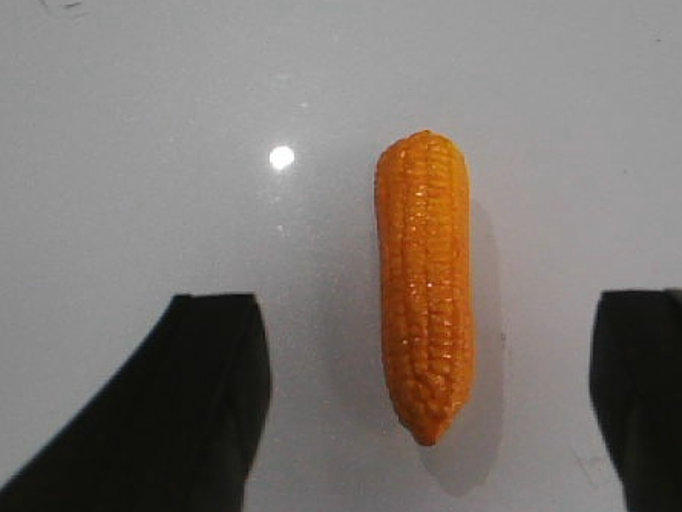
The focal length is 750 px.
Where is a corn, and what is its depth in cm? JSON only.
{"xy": [420, 180], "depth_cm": 33.8}
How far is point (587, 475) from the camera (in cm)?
31.3
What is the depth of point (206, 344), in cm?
9.8
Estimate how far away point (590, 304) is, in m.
0.348
